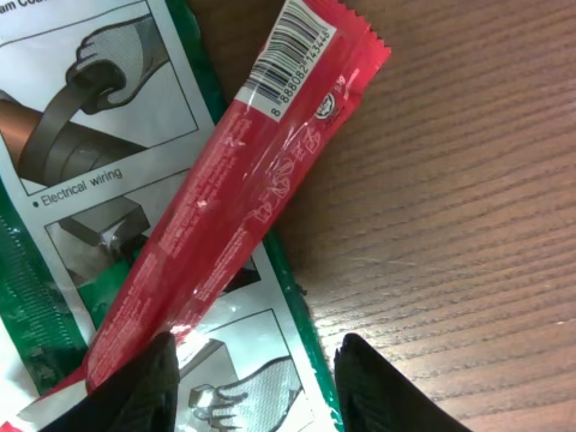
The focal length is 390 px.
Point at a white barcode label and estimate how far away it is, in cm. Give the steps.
Pixel: (303, 34)
Edge pixels: (265, 47), (310, 72)
Size in the image = sqrt((310 - 265)^2 + (72 - 47)^2) = 51 px
True size: about 1.3 cm
Distance from the camera = focal length * true size / size in the image = 390 * 1.3 / 51 = 9.9 cm
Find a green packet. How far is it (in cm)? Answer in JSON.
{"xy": [28, 168], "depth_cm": 10.5}
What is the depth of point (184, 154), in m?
0.107
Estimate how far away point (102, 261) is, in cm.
10.9
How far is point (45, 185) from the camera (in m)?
0.105
